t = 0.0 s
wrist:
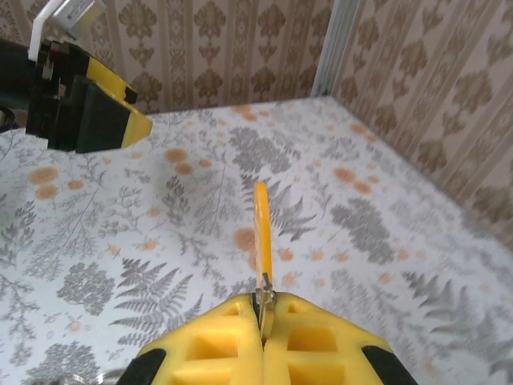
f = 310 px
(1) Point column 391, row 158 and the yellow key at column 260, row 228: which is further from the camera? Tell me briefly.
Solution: Farther: point column 391, row 158
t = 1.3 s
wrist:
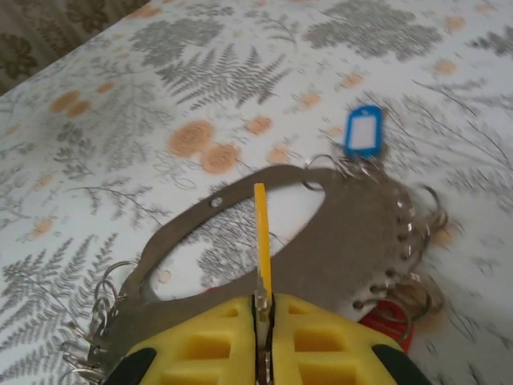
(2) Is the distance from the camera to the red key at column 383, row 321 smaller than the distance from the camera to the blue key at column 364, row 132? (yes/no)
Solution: Yes.
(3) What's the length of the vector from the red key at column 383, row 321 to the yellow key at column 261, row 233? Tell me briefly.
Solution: About 3.3 inches, straight-line.
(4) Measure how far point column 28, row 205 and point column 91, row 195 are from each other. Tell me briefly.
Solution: Close to 2.5 inches.
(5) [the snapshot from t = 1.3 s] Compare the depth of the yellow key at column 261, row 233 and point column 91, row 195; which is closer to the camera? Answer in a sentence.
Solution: It looks like the yellow key at column 261, row 233 is nearer.
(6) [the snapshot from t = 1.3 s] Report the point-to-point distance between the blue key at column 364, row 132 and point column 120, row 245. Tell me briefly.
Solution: Around 6.9 inches.
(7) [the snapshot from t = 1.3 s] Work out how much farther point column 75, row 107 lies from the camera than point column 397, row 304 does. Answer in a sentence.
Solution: It's 8.3 inches deeper.
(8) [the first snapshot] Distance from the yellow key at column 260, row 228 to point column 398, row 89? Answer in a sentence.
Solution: They're about 27.4 inches apart.
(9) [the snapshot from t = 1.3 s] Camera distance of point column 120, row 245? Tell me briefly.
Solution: 8.0 inches, roughly.
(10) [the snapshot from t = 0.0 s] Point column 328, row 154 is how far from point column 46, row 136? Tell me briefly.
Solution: Close to 18.6 inches.
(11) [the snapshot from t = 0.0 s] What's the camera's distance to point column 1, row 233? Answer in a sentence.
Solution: I'd say 15.5 inches.
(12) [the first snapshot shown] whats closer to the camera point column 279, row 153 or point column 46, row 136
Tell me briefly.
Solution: Point column 46, row 136, by the look of it.
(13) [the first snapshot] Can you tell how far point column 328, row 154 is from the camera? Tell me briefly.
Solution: Depth: 24.2 inches.
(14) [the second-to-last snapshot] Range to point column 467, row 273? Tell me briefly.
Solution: Estimated at 17.5 inches.
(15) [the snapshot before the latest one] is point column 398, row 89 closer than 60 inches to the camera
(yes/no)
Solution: Yes.
